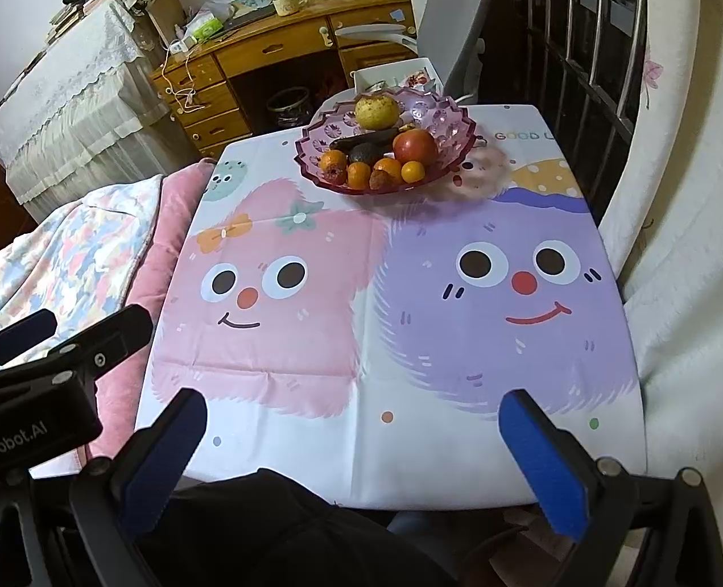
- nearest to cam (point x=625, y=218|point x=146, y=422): Point x=625, y=218.
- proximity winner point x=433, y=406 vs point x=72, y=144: Point x=433, y=406.
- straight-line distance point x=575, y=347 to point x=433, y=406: 0.176 meters.
